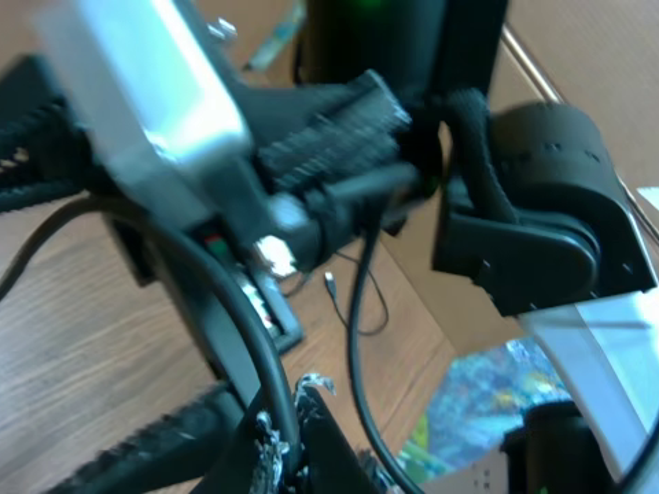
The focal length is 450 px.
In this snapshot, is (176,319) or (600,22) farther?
(600,22)

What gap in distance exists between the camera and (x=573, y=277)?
0.179m

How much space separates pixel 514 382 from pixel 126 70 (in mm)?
1090

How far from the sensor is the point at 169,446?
0.391ft

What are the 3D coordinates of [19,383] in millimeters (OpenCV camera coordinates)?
(-331, 146, 448)

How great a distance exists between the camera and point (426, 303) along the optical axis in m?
1.042

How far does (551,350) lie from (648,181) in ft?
2.212

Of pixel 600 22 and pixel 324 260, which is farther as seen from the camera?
pixel 600 22

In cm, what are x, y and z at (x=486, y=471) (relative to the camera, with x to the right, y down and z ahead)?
(12.7, 18.3, 37.3)

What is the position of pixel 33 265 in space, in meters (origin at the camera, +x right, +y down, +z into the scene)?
(-0.359, 0.022, 0.511)

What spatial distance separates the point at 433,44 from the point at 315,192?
6.7 centimetres

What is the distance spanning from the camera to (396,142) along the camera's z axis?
0.188 meters

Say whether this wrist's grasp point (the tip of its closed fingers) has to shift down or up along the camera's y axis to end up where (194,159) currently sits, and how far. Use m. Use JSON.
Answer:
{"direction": "up", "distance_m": 0.049}

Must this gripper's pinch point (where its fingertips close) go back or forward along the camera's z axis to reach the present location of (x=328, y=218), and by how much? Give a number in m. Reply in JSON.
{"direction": "forward", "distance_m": 0.074}

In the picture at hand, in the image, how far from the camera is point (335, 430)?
7.2 cm

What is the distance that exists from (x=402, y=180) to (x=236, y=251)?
0.088m

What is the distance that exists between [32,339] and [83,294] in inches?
3.16

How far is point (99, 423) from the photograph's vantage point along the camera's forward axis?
0.484m

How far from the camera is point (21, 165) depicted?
15.2cm

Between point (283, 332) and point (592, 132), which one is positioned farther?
point (592, 132)

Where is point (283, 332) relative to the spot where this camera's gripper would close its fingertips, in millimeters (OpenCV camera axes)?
(-6, -7, 42)

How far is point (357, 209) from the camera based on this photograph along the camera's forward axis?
17.8 cm

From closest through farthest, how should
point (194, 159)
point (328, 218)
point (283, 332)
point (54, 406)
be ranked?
point (194, 159) → point (283, 332) → point (328, 218) → point (54, 406)

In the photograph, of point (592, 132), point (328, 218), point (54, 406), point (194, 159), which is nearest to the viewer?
point (194, 159)

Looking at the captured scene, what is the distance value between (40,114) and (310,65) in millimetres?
96

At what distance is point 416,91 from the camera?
0.172 metres

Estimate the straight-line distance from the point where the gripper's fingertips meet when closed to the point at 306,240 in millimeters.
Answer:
80
